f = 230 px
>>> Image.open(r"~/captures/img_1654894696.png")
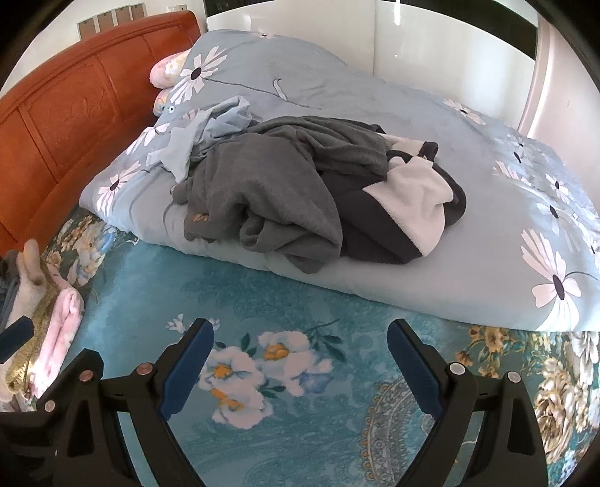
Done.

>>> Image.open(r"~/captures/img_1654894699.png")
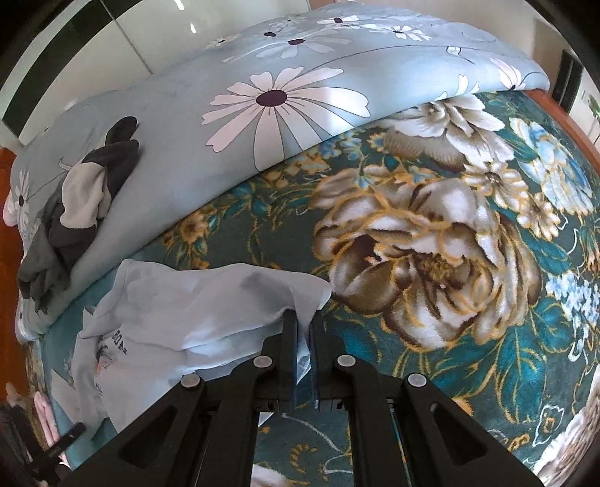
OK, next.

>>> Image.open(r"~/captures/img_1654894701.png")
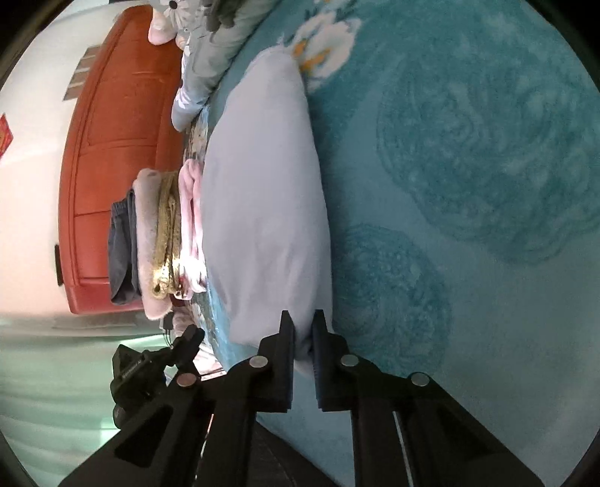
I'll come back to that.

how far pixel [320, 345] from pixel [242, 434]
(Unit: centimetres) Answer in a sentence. Measured point to point, pixel [320, 345] and pixel [242, 434] are 5.5 cm apart.
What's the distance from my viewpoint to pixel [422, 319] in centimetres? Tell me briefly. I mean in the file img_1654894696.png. The z-distance from the camera to pixel [422, 319] is 27.1 cm.
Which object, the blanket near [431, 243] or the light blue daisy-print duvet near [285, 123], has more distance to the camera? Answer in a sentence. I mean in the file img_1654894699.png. As for the blanket near [431, 243] and the light blue daisy-print duvet near [285, 123], the farther away is the light blue daisy-print duvet.
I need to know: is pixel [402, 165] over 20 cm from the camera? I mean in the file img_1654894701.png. No
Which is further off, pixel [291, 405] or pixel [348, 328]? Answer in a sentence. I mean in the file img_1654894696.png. Of pixel [291, 405] and pixel [348, 328], the more remote from the camera is pixel [348, 328].
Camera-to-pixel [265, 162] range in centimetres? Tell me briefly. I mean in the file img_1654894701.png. Pixel [265, 162] sits 14.5 cm from the camera.
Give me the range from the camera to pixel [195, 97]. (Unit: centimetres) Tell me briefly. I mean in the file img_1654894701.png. The range from the camera to pixel [195, 97] is 42.7 cm.
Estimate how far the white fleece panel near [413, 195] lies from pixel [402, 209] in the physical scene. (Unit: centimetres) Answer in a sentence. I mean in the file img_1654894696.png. A straight line from pixel [402, 209] to the white fleece panel near [413, 195] would be 2.4 cm long.
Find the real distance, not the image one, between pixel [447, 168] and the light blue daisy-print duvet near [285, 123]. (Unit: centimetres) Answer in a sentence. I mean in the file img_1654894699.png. Measured point to point, pixel [447, 168] and the light blue daisy-print duvet near [285, 123] are 18.5 cm apart.
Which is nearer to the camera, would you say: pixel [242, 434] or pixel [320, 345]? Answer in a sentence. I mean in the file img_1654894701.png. For pixel [242, 434] versus pixel [320, 345], closer to the camera is pixel [242, 434].
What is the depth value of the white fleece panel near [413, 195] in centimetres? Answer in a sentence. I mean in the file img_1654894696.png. The range from the camera to the white fleece panel near [413, 195] is 24.1 cm.
